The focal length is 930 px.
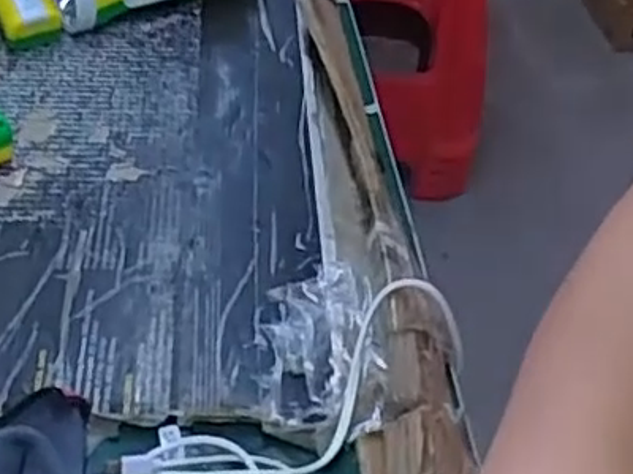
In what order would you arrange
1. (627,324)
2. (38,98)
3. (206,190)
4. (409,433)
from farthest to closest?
(38,98)
(206,190)
(409,433)
(627,324)

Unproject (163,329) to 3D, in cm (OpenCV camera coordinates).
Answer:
(-8.0, 4.9, 48.0)

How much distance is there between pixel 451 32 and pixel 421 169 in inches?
10.44

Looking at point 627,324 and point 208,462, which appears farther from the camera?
point 208,462

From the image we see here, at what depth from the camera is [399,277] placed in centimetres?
47.9

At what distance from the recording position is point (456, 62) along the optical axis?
1.611 m

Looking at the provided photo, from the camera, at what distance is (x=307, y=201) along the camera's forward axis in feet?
1.819

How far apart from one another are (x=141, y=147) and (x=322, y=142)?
0.118 metres

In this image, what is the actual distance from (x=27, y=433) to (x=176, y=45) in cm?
35.6

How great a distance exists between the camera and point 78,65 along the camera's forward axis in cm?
64.9

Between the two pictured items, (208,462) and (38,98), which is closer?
(208,462)

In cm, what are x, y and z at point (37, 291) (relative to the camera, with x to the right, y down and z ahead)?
(-15.2, 3.0, 49.3)

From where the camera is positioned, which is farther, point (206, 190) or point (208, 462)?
point (206, 190)

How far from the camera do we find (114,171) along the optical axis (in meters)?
0.574

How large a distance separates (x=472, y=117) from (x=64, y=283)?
1.265 metres

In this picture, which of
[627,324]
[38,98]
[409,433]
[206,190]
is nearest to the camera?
[627,324]

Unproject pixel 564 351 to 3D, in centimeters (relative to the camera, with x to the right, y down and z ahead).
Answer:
(9.6, 4.5, 37.3)

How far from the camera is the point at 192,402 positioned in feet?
1.477

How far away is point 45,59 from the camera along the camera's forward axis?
65.7 centimetres

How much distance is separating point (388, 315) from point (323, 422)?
0.203 ft

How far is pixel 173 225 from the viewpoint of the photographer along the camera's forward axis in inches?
21.31

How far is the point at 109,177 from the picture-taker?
569 mm

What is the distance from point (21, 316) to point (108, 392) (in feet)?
0.229
